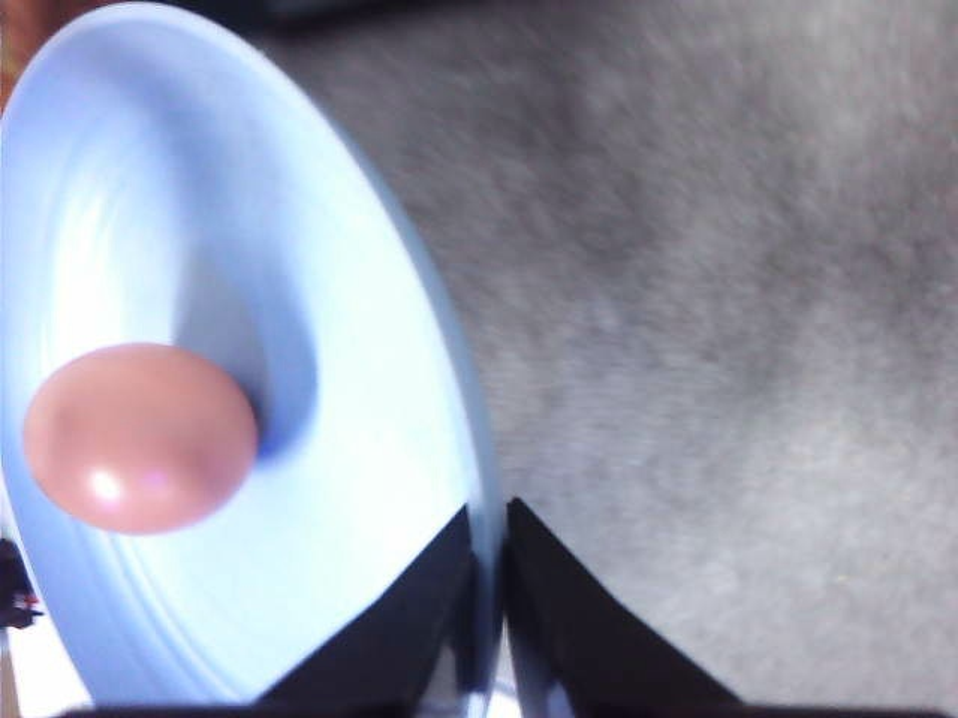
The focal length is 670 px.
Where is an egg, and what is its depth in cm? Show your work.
Position in the image: (141, 430)
Edges: (139, 344), (139, 533)
Apparent size = 533 - 344 = 189 px
Real size ≈ 4.3 cm
Depth = focal length · real size / apparent size = 670 · 4.3 / 189 = 15.2 cm
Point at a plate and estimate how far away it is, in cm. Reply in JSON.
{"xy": [187, 208], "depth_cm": 16.3}
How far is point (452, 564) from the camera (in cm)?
9.5
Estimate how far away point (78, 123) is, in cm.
16.1
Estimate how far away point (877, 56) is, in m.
0.136
